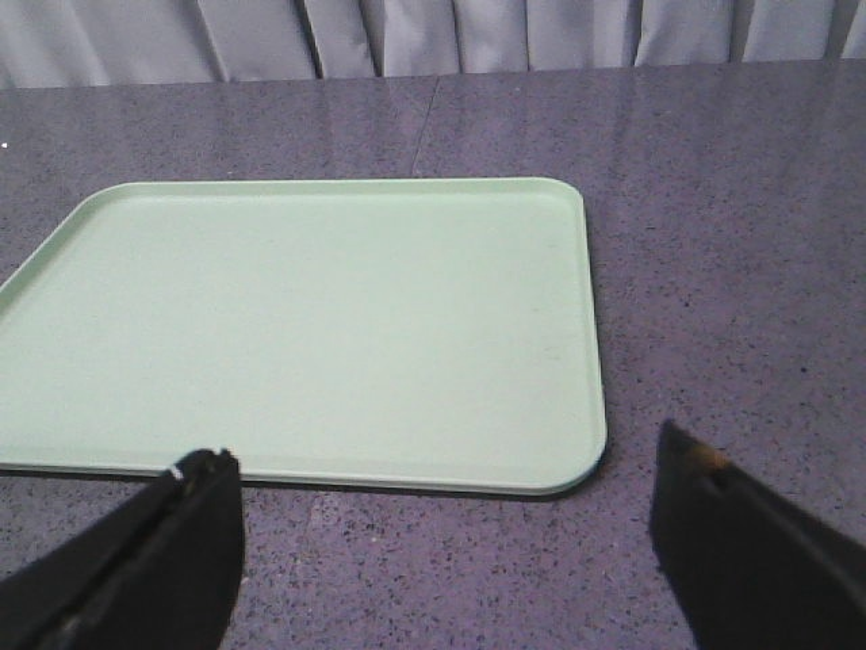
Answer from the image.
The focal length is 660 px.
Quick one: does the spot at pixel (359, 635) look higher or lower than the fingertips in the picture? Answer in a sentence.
In the picture, the spot at pixel (359, 635) appears lower than the fingertips.

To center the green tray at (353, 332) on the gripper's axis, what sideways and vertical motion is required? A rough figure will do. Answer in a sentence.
In the gripper frame, pointing the fingers straight at the green tray at (353, 332) calls for a shift of 48 millimetres to the left and 77 millimetres down.

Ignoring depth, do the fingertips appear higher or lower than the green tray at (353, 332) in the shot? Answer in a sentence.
The fingertips are lower in the shot.

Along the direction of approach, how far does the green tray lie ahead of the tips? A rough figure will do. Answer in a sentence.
The along-axis distance from the fingertips to the green tray works out to 259 millimetres.

